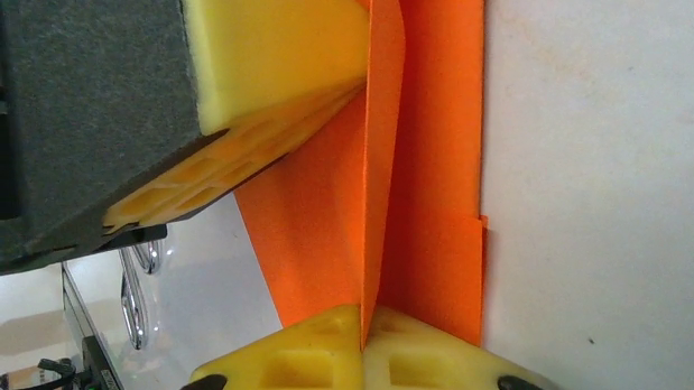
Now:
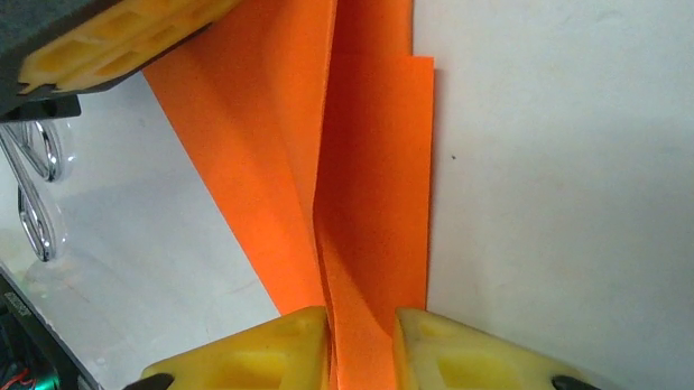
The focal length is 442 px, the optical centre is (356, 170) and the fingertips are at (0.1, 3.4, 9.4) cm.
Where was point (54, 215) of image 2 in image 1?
[150, 305]
